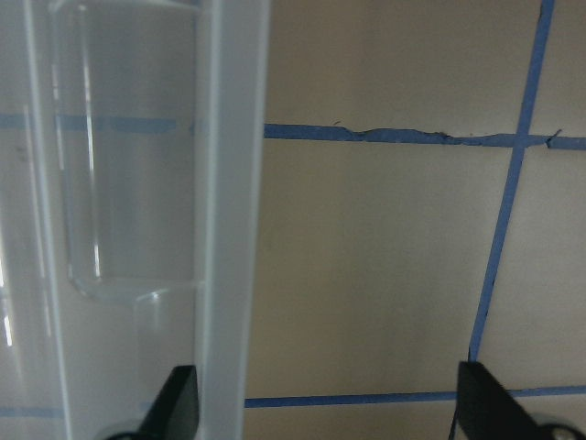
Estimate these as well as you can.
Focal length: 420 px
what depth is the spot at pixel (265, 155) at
It's 0.303m away.
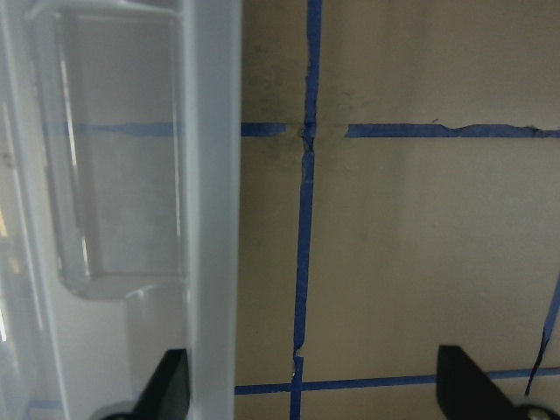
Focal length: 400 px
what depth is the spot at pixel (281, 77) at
It's 0.282m away.
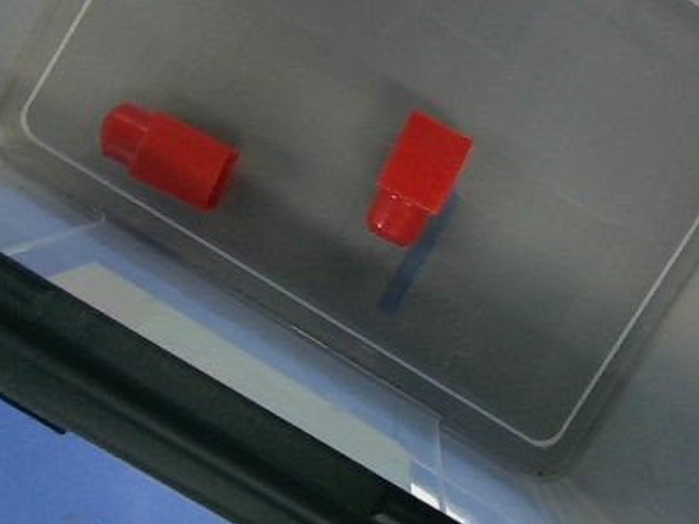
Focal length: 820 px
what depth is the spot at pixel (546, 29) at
It's 0.394m away.
